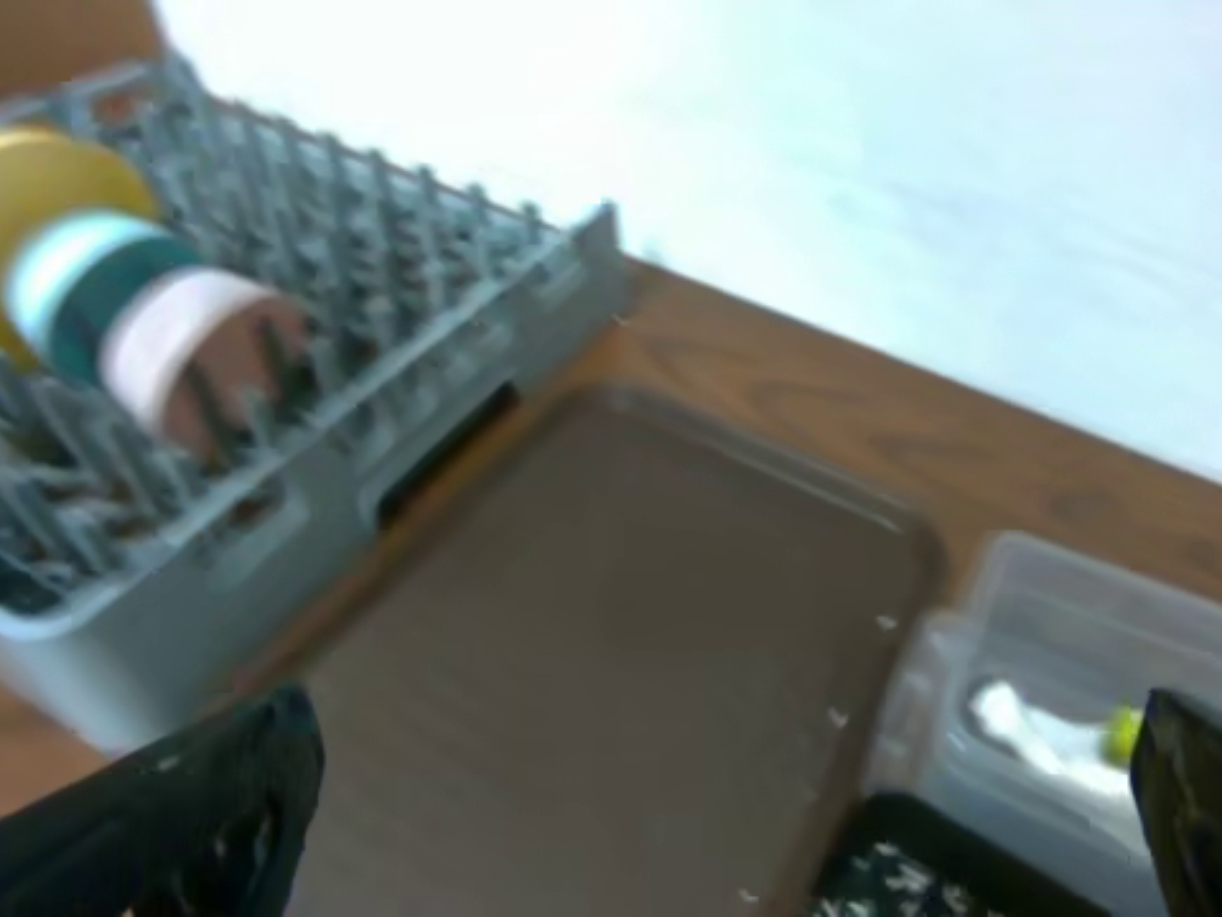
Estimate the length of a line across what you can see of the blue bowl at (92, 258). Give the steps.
True size: about 10.0 cm
Opposite edges: (31, 347), (140, 219)
Size in pixels = sqrt((140 - 31)^2 + (347 - 219)^2) = 168 px
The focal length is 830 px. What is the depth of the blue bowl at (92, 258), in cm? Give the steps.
Distance from the camera = focal length * true size / size in pixels = 830 * 10.0 / 168 = 49.4 cm
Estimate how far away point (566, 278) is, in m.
0.622
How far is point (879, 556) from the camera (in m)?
0.540
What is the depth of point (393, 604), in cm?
48.7
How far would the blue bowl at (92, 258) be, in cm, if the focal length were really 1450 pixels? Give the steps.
Distance from the camera = focal length * true size / size in pixels = 1450 * 10.0 / 168 = 86.3 cm
